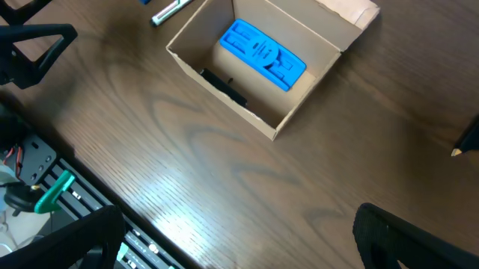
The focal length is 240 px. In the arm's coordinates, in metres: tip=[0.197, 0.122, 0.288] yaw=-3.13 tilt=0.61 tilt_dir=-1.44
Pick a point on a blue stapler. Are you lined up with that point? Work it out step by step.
Blue stapler: pixel (261, 54)
Going straight down, the gripper lands at: (253, 187)
Gap right in the image: about 0.015 m
Gap up in the image: about 0.210 m
Image right, in the arm's axes = (cos(yaw), sin(yaw)) = (cos(-3.13), sin(-3.13)) = (-1.000, -0.012)
Image up, in the arm's axes = (-sin(yaw), cos(yaw)) = (0.012, -1.000)
Move = gap right * image right + gap up * image up = 0.015 * (-1.000, -0.012) + 0.210 * (0.012, -1.000) = (-0.012, -0.210) m
Target = tip + move = (0.197, 0.122) + (-0.012, -0.210) = (0.185, -0.088) m
Length of the move = sqrt((-0.012)^2 + (-0.210)^2) = 0.210 m
Lined up (within 0.02 m)? 0.210 >= 0.02, so no
